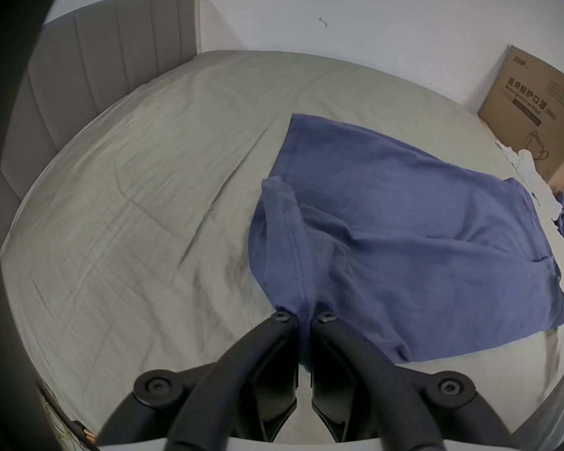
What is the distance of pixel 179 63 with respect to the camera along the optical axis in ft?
2.011

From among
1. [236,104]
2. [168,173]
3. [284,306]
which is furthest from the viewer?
[236,104]

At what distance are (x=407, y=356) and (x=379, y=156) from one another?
25.7 cm

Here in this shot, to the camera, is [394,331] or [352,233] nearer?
[394,331]

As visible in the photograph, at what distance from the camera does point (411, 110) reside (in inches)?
16.30

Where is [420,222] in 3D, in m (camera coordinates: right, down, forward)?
(0.165, -0.002, 0.207)

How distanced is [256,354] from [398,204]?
227 millimetres

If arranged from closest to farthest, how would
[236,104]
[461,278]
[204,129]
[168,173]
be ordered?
[461,278] < [168,173] < [204,129] < [236,104]

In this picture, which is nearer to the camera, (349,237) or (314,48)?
(349,237)

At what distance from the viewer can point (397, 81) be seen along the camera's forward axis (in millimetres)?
593

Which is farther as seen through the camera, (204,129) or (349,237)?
(204,129)

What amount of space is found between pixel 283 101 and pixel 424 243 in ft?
1.164

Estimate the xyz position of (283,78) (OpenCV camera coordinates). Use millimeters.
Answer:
(-7, -385, 445)

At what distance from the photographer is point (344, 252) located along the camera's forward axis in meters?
0.182

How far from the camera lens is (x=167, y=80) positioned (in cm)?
45.3

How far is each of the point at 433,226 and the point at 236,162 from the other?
26.2cm

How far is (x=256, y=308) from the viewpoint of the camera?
15.9 cm

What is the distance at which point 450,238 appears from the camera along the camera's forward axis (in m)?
0.193

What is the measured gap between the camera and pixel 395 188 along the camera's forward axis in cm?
23.3

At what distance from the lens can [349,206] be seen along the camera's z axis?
0.214 m

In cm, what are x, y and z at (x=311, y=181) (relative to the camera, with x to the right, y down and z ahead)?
(3.4, -5.2, 23.5)

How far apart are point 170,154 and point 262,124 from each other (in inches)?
5.93

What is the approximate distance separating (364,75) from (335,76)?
0.175 meters
